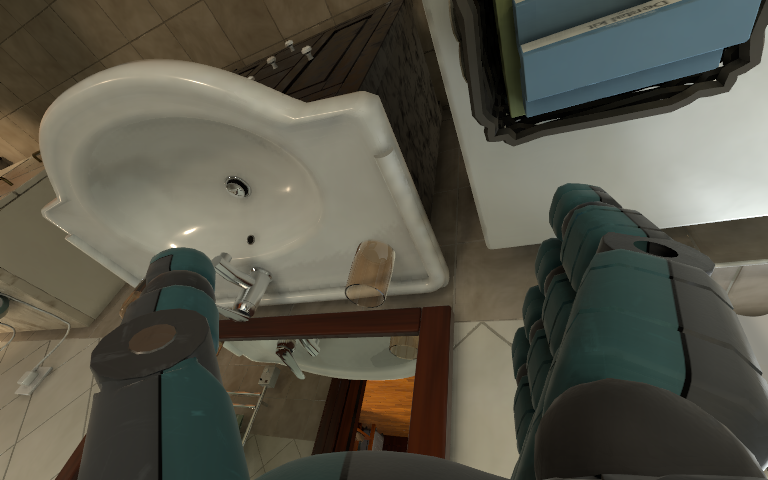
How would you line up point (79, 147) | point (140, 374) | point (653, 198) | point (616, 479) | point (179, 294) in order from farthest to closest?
point (79, 147)
point (653, 198)
point (179, 294)
point (140, 374)
point (616, 479)

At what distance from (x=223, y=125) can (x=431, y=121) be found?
0.638m

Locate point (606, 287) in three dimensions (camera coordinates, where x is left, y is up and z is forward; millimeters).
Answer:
(-47, -10, 69)

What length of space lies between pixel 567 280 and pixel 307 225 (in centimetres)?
56.7

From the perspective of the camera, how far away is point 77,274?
3.644 ft

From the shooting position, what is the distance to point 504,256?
2.223 feet

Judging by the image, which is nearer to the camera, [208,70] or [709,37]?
[709,37]

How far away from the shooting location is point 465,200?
84.0 cm

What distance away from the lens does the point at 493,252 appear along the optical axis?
695 millimetres

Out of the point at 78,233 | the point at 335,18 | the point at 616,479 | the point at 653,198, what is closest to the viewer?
the point at 616,479

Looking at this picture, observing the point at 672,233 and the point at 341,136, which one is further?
the point at 672,233

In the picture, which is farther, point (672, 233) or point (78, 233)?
point (78, 233)

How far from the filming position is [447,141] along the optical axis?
3.502 ft

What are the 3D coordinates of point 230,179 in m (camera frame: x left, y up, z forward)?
(0.337, 0.133, 0.728)

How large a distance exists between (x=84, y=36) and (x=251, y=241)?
1.237 meters

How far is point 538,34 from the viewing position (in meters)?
0.206

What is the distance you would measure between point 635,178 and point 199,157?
746 mm

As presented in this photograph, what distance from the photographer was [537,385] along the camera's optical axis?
13.1 centimetres

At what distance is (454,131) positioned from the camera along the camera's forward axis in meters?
1.094

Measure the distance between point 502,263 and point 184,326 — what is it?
63.6 centimetres

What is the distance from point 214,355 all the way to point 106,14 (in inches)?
64.69

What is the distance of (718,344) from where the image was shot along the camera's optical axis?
5.4 centimetres

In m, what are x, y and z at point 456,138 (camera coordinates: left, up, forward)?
(-0.232, 0.325, 1.059)
